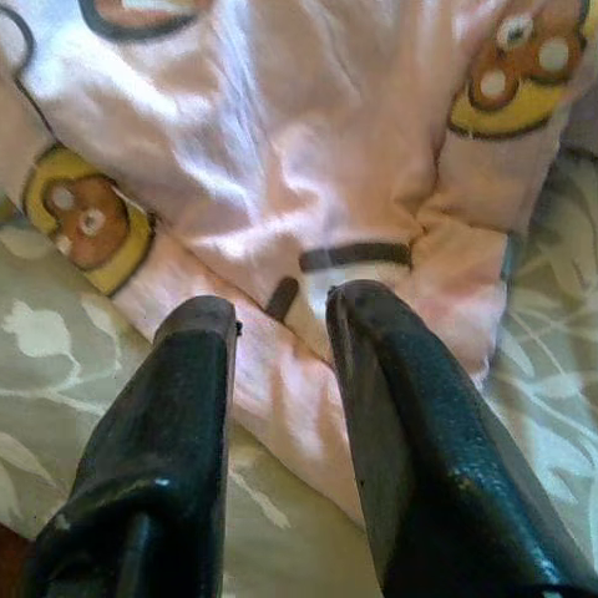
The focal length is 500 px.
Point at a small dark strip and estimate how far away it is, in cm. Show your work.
Pixel: (363, 252)
Endpoints: (299, 259), (408, 253)
Size in the image = sqrt((408 - 299)**2 + (259 - 253)**2) = 109 px
True size ~ 5.0 cm
Depth = focal length * true size / size in the image = 500 * 5.0 / 109 = 22.9 cm
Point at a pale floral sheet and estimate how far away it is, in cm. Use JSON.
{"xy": [3, 358], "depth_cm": 24.5}
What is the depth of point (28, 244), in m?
0.262
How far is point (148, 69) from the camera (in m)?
0.237
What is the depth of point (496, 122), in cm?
19.9
